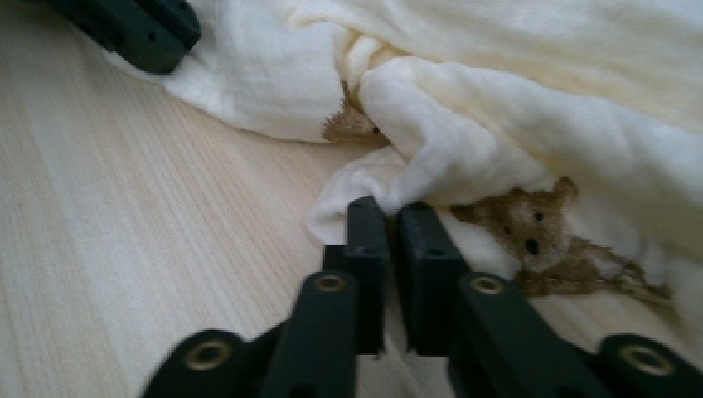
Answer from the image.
- How much distance separates the camera from the cloth at pixel column 463, row 141 (millimetres)? Leave out the unit.
= 87
- Estimate the camera's range to the surface at column 687, row 184. In millimetres, please. Leave out the unit.
= 73
- From the camera, how far is the surface at column 378, row 367 (millimetres)? Leave out the unit.
= 102
- Looking at this photo, what's the depth of the surface at column 216, row 179 (millimetres)? Leave out the unit.
= 131
- How far does the surface at column 630, row 279 lie from the point of view of this shot (millimetres)? Leave out the unit.
= 88
- How far does the surface at column 133, row 299 sit from the surface at column 236, row 380 (millimetres)? Leave out the unit.
= 81
